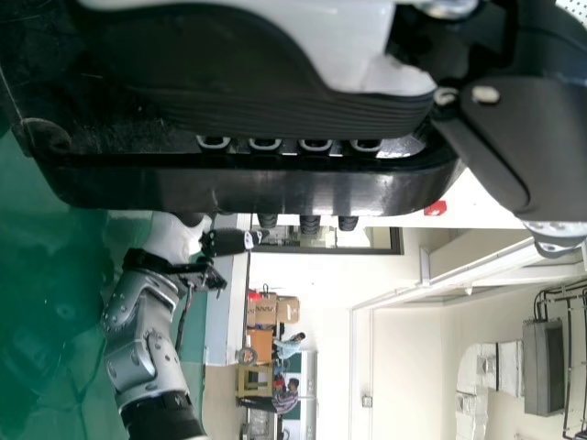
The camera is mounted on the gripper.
Out of the point at <186, 229> and the point at <180, 422>, which is closer in? The nearer one is the point at <180, 422>.
What's the camera depth reading for the point at <416, 279> in centimeters? Roughly 312.7 cm.
From where this photo was taken, how far away is the point at <137, 369> in centimeters? Roughly 23.5 cm from the viewpoint.
